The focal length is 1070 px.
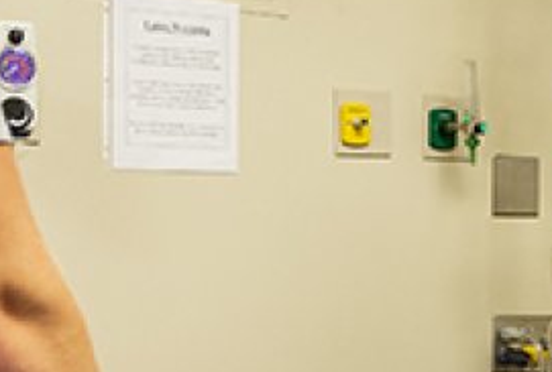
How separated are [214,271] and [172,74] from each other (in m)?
0.42

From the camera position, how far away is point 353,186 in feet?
7.83

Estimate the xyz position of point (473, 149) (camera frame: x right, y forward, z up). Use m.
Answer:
(0.46, 2.47, 0.08)

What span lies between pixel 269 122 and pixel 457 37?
0.52 metres

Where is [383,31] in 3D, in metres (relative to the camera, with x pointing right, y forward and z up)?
(0.24, 2.42, 0.35)

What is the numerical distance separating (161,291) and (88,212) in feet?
0.73

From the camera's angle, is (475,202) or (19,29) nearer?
(19,29)

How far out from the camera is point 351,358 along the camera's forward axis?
238 cm

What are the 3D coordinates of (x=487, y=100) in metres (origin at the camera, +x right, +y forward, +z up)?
(0.50, 2.53, 0.20)

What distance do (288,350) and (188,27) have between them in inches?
28.3

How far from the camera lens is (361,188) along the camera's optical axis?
7.86 feet

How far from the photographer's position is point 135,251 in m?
2.18

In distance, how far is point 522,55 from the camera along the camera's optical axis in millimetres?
2573

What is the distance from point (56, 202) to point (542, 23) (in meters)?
1.25

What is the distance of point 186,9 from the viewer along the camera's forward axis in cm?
222

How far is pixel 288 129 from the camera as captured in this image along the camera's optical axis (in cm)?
232

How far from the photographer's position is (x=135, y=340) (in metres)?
2.18

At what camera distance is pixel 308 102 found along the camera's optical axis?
2341mm

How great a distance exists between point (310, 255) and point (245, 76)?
412 millimetres
